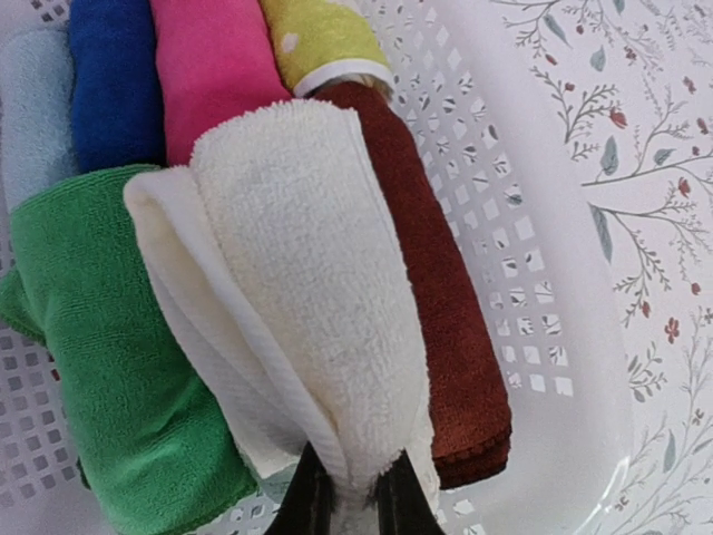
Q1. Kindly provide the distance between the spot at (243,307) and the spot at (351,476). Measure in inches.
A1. approx. 1.7 inches

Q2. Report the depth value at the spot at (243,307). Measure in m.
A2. approx. 0.080 metres

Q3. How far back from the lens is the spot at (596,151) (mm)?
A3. approx. 205 millimetres

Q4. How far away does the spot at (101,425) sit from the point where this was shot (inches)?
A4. approx. 4.0 inches

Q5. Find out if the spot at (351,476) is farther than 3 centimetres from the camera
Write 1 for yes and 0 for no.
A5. 1

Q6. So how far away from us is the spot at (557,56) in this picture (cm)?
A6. approx. 21.3 centimetres

